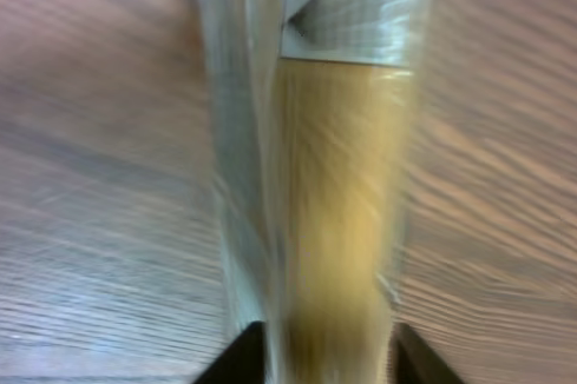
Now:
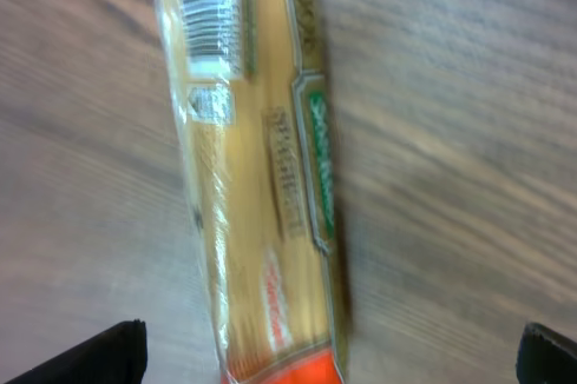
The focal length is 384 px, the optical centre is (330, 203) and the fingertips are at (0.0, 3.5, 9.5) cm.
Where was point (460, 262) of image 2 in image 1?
[439, 231]
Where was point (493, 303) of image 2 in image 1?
[465, 266]
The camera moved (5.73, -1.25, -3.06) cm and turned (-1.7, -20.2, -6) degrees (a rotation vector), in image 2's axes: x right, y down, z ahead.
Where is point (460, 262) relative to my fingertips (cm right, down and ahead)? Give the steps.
In image 1: (439, 231)
Lens distortion: small
Corrected for the turn = (439, 231) rotated by (1.7, 20.2, 6) degrees = (605, 245)
Shift in x = 605 - 460 = 145 px
Pixels from centre = 605 - 330 = 275 px
Depth = (focal length * move right - pixels from centre * move ahead) / shift = (384 * 5.73 - 275 * (-3.06)) / 145 = (2200.32 - (-841.5)) / 145 = 3041.82 / 145 = 21.0 cm
Right of the camera = (x - centre x) * depth / focal length = (460 - 330) * 21.0 / 384 = 7.1 cm
Down from the camera = (y - centre y) * depth / focal length = (262 - 203) * 21.0 / 384 = 3.2 cm
From the fingertips = (right, down, depth) - fingertips = (7.1, 3.2, 21.0) - (0.0, 3.5, 9.5) = (7.1, -0.3, 11.5) cm
Between the fingers? no
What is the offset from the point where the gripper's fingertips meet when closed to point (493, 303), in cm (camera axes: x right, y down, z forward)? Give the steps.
In image 1: (465, 266)
Lens distortion: small
Corrected for the turn = (465, 266) rotated by (1.7, 20.2, 6) degrees = (636, 291)
Shift in x = 636 - 493 = 143 px
Pixels from centre = 636 - 330 = 306 px
Depth = (focal length * move right - pixels from centre * move ahead) / shift = (384 * 5.73 - 306 * (-3.06)) / 143 = (2200.32 - (-936.36)) / 143 = 3136.68 / 143 = 21.9 cm
Right of the camera = (x - centre x) * depth / focal length = (493 - 330) * 21.9 / 384 = 9.3 cm
Down from the camera = (y - centre y) * depth / focal length = (303 - 203) * 21.9 / 384 = 5.7 cm
From the fingertips = (right, down, depth) - fingertips = (9.3, 5.7, 21.9) - (0.0, 3.5, 9.5) = (9.3, 2.2, 12.4) cm
Between the fingers? no
